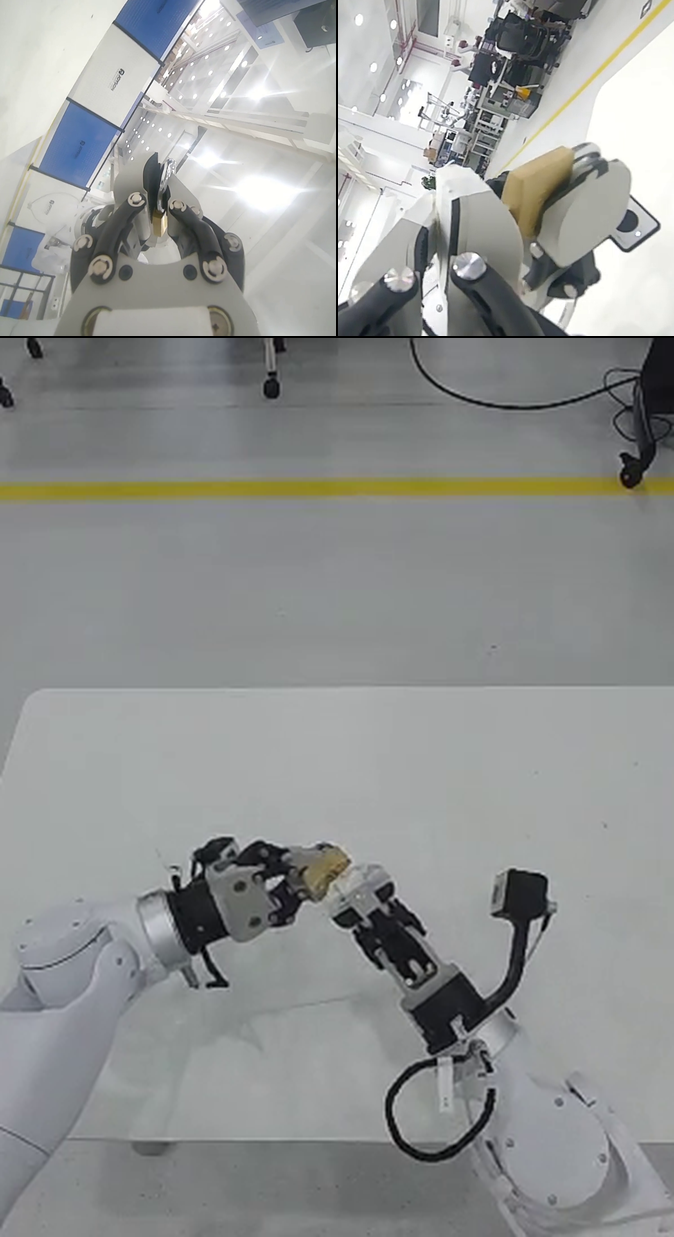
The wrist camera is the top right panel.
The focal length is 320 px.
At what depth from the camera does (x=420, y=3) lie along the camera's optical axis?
6.24 metres

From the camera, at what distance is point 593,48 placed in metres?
3.29

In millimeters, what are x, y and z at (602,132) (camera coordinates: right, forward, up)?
(173, 644, 67)

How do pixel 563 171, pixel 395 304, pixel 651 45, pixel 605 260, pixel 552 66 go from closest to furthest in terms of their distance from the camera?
pixel 395 304 < pixel 563 171 < pixel 605 260 < pixel 651 45 < pixel 552 66

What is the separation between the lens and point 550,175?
0.494 feet

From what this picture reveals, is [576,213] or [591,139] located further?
[591,139]

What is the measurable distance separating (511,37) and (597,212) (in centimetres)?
428.3

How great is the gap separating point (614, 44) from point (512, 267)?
2.98m

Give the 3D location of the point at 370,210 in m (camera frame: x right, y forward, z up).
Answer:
(-2.649, 6.004, -0.810)

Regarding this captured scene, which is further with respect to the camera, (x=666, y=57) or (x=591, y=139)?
(x=591, y=139)

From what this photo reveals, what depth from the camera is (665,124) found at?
1.542 ft

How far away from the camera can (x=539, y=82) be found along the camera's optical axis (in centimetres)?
464.4

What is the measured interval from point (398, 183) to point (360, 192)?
0.83 meters

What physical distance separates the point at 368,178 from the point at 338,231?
1258 millimetres

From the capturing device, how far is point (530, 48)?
4.19 m

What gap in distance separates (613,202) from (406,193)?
20.910 ft

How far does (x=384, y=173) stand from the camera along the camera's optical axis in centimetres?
613.0

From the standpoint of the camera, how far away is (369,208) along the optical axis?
236.81 inches

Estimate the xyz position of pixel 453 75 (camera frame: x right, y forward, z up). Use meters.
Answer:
(-0.971, 6.182, 1.832)

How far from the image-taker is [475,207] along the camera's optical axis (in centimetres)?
10.4

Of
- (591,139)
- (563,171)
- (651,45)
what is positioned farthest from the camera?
(591,139)

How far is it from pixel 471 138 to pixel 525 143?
6.232 feet
